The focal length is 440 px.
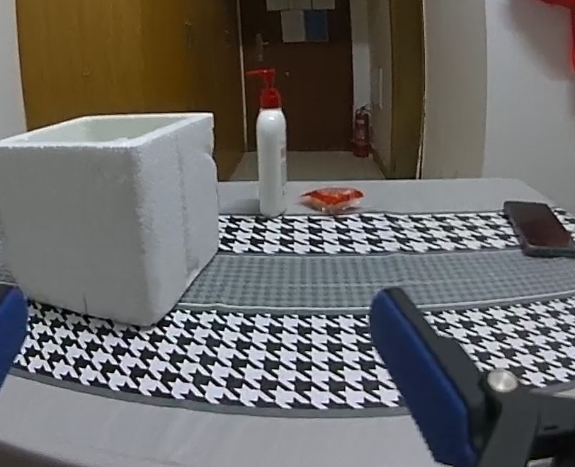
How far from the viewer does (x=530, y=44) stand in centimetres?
129.9

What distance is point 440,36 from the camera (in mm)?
1817

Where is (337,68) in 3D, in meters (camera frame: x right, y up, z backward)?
(0.509, 1.512, -3.859)

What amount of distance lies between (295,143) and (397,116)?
1403 mm

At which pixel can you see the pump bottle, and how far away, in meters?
(271, 157), 0.575 meters

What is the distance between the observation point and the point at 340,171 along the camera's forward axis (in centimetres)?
354.6

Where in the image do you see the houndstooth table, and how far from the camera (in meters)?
[268,344], 0.350 meters

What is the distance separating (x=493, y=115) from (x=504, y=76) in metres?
0.149

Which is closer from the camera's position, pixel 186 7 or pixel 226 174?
pixel 186 7

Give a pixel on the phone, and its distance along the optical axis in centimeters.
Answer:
(538, 229), 50.8 centimeters

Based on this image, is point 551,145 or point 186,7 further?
point 186,7

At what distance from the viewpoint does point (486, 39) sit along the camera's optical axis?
4.312 feet

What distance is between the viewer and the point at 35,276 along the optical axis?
14.21 inches

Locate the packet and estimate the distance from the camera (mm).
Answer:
[333, 197], 614 mm

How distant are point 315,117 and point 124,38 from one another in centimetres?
277.4

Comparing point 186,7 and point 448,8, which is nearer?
point 448,8

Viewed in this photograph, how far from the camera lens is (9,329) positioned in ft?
0.299

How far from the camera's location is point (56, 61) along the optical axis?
1.483 metres

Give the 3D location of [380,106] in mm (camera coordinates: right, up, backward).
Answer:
(797, 1014, -3435)

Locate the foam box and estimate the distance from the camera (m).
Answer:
[108, 228], 0.328 m

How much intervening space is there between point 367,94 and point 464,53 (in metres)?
2.467

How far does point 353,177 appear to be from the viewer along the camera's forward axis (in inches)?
132.61
